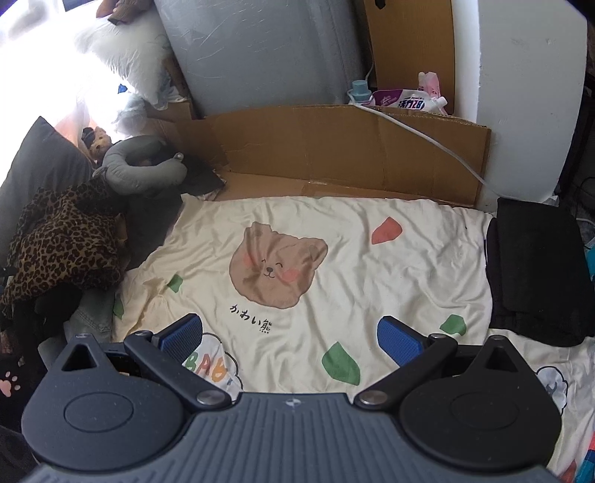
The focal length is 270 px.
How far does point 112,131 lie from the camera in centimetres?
73.8

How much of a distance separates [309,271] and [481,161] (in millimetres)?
434

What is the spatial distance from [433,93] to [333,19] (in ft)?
1.006

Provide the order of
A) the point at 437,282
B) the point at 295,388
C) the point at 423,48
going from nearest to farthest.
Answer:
1. the point at 295,388
2. the point at 437,282
3. the point at 423,48

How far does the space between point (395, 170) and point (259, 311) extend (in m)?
0.438

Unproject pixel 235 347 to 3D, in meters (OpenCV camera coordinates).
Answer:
(-0.108, 0.178, 0.475)

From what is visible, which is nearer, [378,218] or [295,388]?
[295,388]

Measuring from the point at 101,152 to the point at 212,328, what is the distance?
70.6 cm

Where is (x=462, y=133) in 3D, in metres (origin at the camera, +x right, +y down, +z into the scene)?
(0.327, -0.228, 0.427)

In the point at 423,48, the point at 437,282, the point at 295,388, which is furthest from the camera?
the point at 423,48

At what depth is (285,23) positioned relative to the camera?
46.8 centimetres

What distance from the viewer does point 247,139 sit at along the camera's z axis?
75.4cm

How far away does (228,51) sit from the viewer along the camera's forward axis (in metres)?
0.558

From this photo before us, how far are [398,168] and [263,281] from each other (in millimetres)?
397

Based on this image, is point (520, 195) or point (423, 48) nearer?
point (520, 195)

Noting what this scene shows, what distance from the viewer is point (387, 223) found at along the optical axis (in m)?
0.571

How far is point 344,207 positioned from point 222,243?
0.303m

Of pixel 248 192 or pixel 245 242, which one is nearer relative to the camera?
pixel 245 242

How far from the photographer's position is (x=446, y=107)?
2.222ft

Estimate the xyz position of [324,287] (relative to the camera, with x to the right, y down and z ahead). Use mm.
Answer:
(56, 68, 514)

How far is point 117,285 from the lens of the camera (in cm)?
62.2

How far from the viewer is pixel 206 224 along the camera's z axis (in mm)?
702

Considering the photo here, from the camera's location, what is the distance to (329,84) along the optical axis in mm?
581
